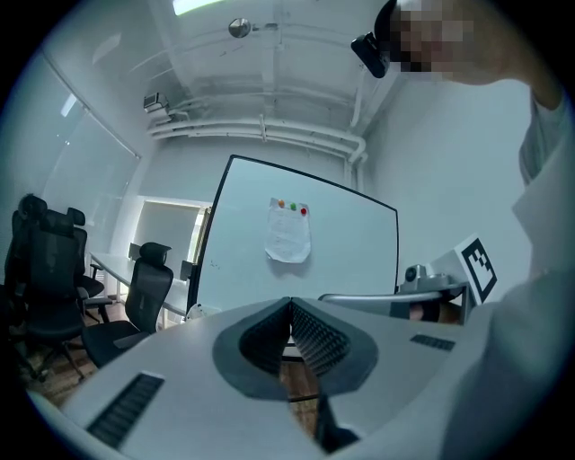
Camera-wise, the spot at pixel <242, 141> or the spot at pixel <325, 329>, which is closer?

The spot at pixel <325, 329> is the nearer one.

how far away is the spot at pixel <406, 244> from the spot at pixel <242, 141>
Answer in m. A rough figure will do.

I get 2.5 meters.

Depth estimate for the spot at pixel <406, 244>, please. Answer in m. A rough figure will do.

That's 1.1 meters.

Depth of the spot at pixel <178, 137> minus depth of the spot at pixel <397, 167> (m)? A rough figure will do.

It's 0.4 meters deeper.

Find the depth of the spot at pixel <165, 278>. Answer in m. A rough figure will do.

Roughly 0.7 meters.

